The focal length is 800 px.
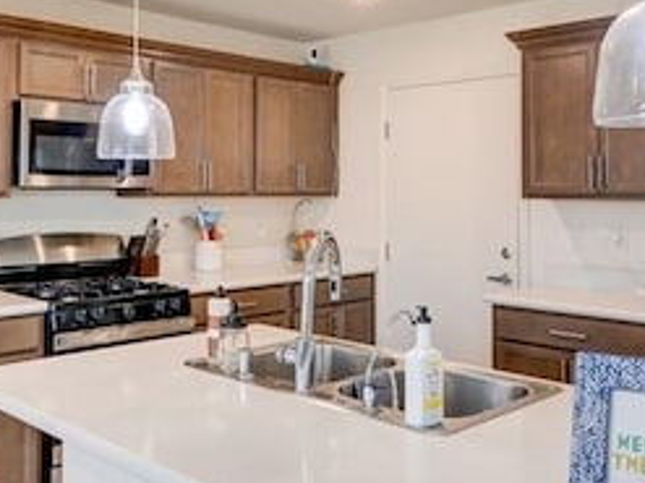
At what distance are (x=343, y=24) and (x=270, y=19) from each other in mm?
482

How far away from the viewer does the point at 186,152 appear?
4.47m

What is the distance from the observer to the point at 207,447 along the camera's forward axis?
1.75 meters

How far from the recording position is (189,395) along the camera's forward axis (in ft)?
7.03

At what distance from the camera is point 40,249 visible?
4055 mm

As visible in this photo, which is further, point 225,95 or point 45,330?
point 225,95

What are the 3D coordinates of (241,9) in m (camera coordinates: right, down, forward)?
(-0.48, -1.36, 4.51)

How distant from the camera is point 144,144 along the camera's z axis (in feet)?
7.83

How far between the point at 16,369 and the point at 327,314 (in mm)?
2623

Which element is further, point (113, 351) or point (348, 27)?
point (348, 27)

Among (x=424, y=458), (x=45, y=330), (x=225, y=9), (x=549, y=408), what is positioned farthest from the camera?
(x=225, y=9)

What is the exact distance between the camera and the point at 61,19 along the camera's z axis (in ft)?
13.6

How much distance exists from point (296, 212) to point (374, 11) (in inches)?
61.5

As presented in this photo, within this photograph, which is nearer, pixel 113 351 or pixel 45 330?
pixel 113 351

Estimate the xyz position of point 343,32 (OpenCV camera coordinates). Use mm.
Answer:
(127, -1401, 5237)

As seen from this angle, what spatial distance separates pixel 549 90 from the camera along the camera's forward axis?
406 cm

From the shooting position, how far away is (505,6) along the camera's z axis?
14.7 ft

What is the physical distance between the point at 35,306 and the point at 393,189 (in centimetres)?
250

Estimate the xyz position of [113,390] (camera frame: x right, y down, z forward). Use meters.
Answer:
(-0.57, 0.39, 2.17)

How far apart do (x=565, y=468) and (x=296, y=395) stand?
2.37ft

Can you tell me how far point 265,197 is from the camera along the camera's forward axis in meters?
5.26

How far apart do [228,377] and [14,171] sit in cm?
196

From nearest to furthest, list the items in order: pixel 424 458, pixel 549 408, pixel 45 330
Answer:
pixel 424 458 → pixel 549 408 → pixel 45 330
